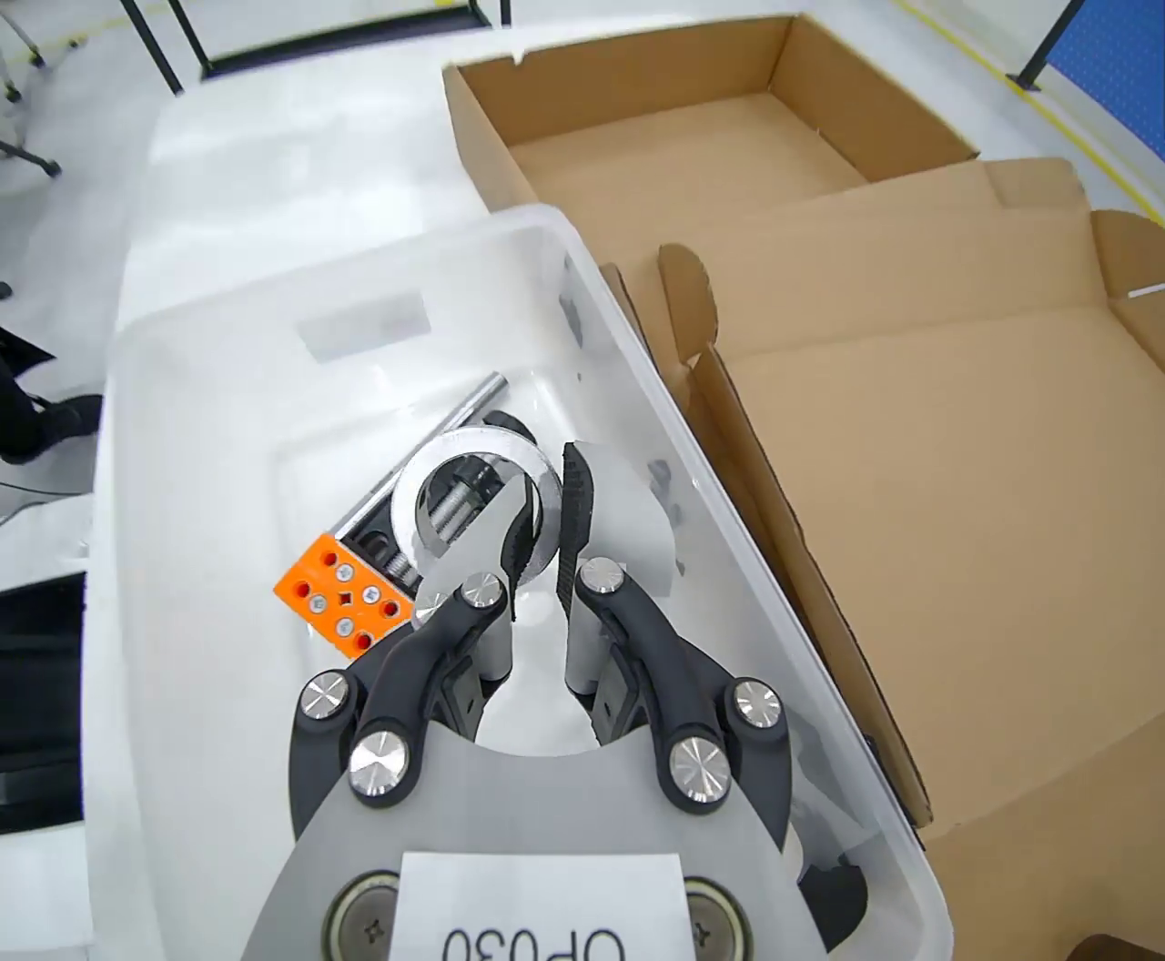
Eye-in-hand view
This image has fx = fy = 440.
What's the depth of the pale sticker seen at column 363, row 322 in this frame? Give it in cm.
Approximately 21.4 cm.
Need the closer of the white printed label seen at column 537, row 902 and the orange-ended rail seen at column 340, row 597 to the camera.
The white printed label, by the look of it.
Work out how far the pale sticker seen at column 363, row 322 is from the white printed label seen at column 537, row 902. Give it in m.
They're about 0.225 m apart.
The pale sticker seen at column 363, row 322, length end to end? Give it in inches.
Best guess, 2.3 in.
